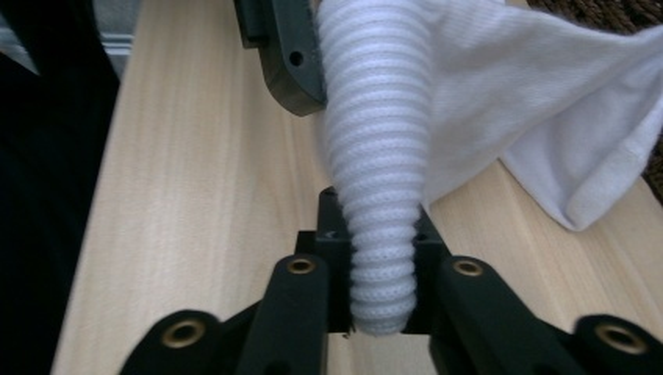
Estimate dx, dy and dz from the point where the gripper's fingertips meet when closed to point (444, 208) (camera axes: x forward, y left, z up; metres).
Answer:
(0.044, -0.043, -0.003)

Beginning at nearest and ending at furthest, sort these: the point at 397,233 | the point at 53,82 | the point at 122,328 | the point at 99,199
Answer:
the point at 397,233 < the point at 122,328 < the point at 99,199 < the point at 53,82

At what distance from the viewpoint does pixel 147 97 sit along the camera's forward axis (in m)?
0.169

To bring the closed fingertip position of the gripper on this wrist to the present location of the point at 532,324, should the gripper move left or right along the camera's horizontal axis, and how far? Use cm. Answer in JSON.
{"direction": "right", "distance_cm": 2.2}

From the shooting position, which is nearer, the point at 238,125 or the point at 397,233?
the point at 397,233

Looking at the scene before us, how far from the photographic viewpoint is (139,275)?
12.6 cm

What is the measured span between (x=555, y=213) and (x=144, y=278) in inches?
7.16

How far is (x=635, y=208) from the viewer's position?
16.8 cm

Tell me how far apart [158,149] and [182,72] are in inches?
1.99

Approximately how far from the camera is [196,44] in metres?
0.191

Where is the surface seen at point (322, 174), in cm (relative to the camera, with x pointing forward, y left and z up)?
(15.8, 0.4, 0.6)

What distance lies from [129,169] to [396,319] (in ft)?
0.434

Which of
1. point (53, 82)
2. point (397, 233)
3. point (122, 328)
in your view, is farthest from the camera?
point (53, 82)

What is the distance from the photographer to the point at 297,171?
0.157 metres

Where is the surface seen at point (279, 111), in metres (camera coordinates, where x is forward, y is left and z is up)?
(0.174, 0.027, 0.039)

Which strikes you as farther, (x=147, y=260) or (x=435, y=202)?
(x=435, y=202)

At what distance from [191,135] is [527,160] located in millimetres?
165

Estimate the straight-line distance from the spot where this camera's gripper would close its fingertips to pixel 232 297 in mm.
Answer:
59

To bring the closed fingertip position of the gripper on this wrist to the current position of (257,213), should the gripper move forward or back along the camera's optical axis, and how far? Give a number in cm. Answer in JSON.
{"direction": "forward", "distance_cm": 3.2}

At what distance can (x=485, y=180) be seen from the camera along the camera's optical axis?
0.547 ft

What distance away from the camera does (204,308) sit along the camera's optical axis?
123 millimetres

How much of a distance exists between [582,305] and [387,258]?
0.120 m

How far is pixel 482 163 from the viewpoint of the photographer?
12.6 centimetres

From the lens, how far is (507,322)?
53 millimetres

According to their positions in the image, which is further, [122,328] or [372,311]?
[122,328]

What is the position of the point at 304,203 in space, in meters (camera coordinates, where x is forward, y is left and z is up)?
(0.149, 0.012, -0.007)

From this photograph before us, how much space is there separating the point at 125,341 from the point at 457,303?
0.369 ft
